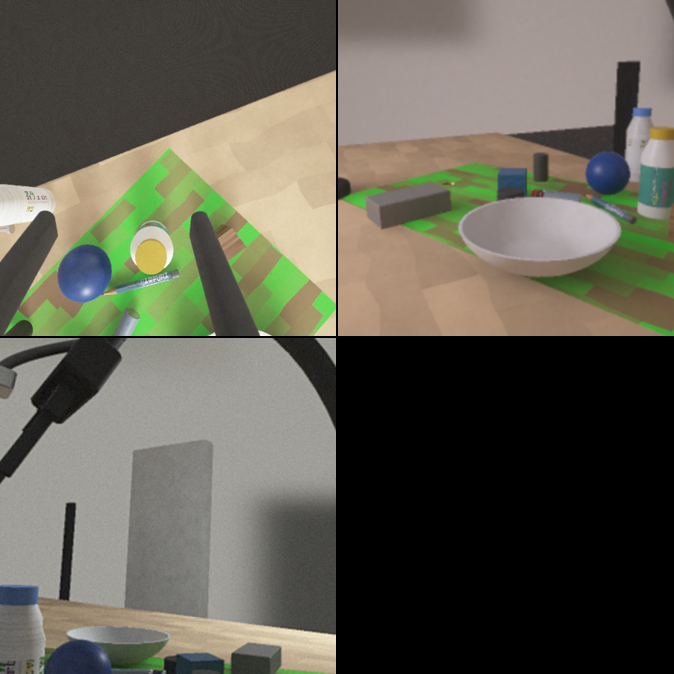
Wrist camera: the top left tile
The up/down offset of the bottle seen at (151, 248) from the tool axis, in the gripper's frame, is 9cm down.
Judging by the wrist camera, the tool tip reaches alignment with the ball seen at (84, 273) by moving down.
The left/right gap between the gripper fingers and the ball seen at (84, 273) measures 6cm to the left.
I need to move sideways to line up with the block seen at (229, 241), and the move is 11cm to the right.
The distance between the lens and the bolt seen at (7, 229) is 32cm.
